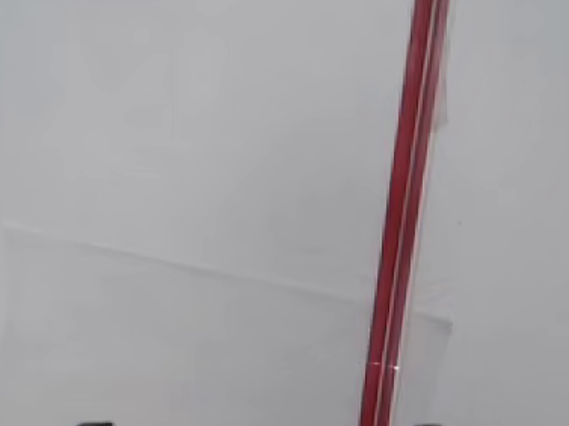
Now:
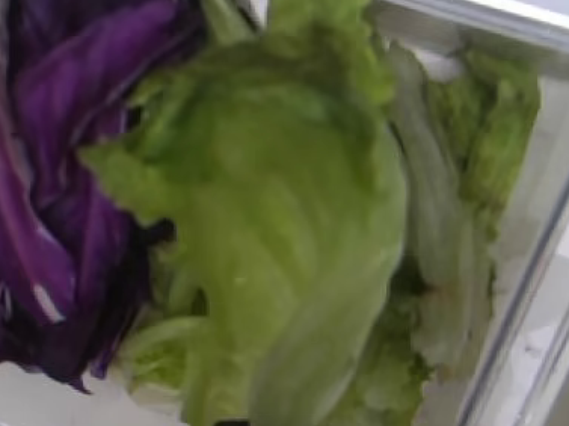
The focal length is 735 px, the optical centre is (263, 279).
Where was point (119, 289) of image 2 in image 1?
out of view
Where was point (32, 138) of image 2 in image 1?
out of view
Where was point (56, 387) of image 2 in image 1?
out of view
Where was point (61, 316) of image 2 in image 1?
out of view
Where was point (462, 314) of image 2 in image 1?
out of view
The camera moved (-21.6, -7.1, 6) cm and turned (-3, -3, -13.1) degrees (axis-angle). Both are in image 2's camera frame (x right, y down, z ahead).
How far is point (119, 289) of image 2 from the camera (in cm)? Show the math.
Same point in image 1: out of view, so can't triangulate
Depth by eye ≈ 19.5 cm
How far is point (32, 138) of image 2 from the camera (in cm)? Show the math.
Same point in image 1: out of view, so can't triangulate
Depth by eye ≈ 18.5 cm
